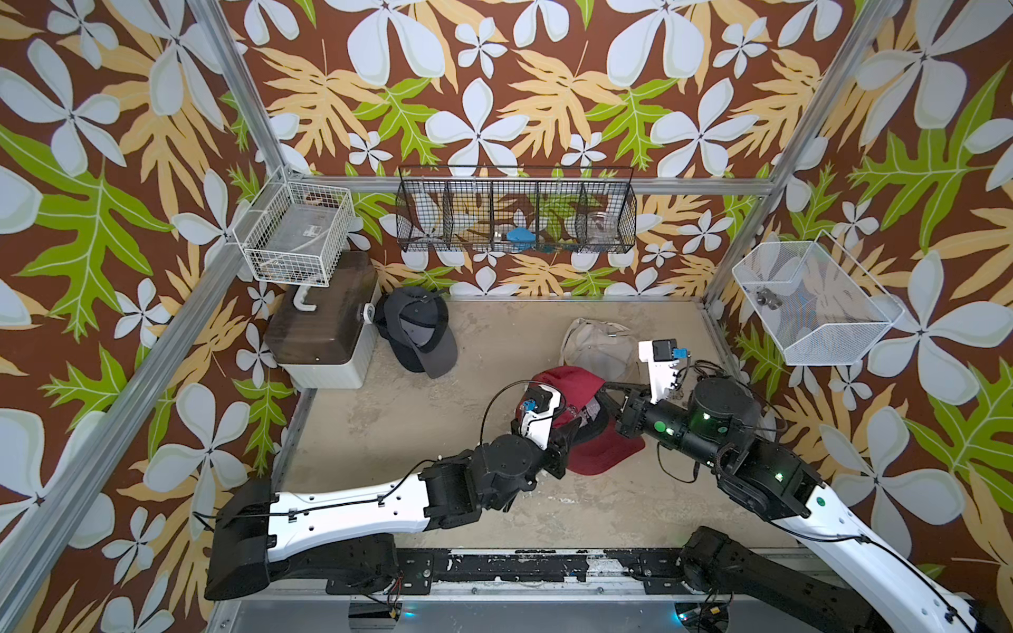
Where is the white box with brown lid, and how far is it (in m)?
(318, 336), 0.935 m
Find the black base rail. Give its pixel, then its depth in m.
(663, 572), 0.757 m
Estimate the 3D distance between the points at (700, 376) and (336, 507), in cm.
92.4
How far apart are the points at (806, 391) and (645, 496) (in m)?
0.43
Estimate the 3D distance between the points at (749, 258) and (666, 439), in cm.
56.8
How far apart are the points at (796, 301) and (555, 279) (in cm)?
61.7
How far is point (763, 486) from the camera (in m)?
0.44
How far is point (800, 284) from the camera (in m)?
0.89
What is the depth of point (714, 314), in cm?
126.4
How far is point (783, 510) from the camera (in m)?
0.44
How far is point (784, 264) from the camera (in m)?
0.94
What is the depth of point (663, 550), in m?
0.80
